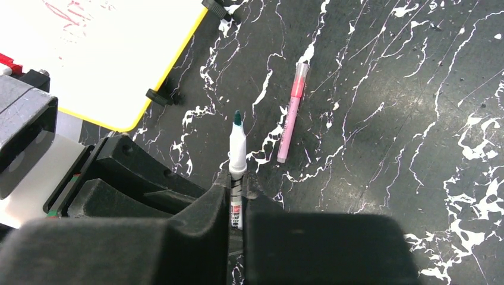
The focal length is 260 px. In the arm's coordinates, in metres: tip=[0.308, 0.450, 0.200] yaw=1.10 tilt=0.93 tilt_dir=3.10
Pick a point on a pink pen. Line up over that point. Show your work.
Pink pen: pixel (301, 66)
Going straight down, the gripper lands at: (317, 152)
Error right in the image ≈ -0.015 m
Error up in the image ≈ 0.098 m
Image right, in the arm's axes = (cos(yaw), sin(yaw)) = (cos(1.10), sin(1.10)) = (0.454, 0.891)
Image up, in the arm's axes = (-sin(yaw), cos(yaw)) = (-0.891, 0.454)
Move = error right × image right + error up × image up = -0.015 × (0.454, 0.891) + 0.098 × (-0.891, 0.454) = (-0.094, 0.031) m
Target = tip + move = (0.308, 0.450) + (-0.094, 0.031) = (0.214, 0.481) m
Distance to move = √((-0.094)² + 0.031²) = 0.099 m
Lined up before the move (within 0.02 m)? 0.099 ≥ 0.02, so no
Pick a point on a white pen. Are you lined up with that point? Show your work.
White pen: pixel (236, 138)
Going straight down, the gripper lands at: (317, 152)
Error right in the image ≈ 0.010 m (measured parallel to the ground, though from here the point appears left of the landing spot)
Error up in the image ≈ 0.023 m
Image right, in the arm's axes = (cos(yaw), sin(yaw)) = (cos(1.10), sin(1.10)) = (0.454, 0.891)
Image up, in the arm's axes = (-sin(yaw), cos(yaw)) = (-0.891, 0.454)
Move = error right × image right + error up × image up = 0.010 × (0.454, 0.891) + 0.023 × (-0.891, 0.454) = (-0.016, 0.019) m
Target = tip + move = (0.308, 0.450) + (-0.016, 0.019) = (0.292, 0.469) m
Distance to move = √((-0.016)² + 0.019²) = 0.025 m
Lined up (within 0.02 m)? 0.025 ≥ 0.02, so no
